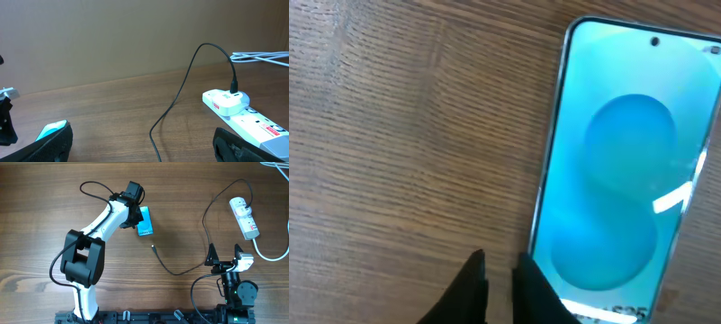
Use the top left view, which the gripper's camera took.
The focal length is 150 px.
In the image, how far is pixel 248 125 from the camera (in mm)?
269

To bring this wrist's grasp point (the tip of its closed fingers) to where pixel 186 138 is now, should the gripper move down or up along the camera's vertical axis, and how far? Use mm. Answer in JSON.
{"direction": "down", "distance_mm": 84}

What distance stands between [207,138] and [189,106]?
0.362 ft

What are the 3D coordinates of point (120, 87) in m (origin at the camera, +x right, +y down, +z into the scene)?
(-0.088, 0.027, 0.565)

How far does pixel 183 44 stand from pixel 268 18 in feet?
1.03

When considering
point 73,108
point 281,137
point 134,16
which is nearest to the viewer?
point 281,137

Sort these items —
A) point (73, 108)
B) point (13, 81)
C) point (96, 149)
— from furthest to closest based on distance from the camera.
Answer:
point (13, 81)
point (73, 108)
point (96, 149)

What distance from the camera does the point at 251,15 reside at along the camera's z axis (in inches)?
20.60

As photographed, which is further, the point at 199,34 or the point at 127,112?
the point at 199,34

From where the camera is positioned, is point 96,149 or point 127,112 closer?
point 96,149

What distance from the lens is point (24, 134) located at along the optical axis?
41.7 centimetres

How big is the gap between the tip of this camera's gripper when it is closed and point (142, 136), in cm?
25.0

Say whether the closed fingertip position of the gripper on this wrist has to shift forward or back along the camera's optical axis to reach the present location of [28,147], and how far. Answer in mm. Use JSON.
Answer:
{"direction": "back", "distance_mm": 31}

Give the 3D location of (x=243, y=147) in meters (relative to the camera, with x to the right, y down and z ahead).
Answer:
(0.047, 0.031, 0.068)

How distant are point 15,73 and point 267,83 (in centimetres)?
96.0

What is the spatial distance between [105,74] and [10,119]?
1.199ft

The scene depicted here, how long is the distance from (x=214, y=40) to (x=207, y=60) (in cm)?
8.1

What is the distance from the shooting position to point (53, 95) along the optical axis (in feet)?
2.05

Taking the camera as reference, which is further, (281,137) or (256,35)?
(256,35)

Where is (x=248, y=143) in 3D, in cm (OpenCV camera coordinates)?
(5.0, 3.0, 7.0)

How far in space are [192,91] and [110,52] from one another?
0.35m

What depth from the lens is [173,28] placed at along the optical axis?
0.55 m

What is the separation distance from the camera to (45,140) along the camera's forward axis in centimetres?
7.1

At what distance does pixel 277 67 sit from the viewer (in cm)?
46.6

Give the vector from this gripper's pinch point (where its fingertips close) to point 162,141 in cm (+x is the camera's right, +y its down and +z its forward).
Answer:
(4.1, 9.2, 21.0)

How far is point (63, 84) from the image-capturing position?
672 mm

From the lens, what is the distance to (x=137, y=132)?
34.0cm
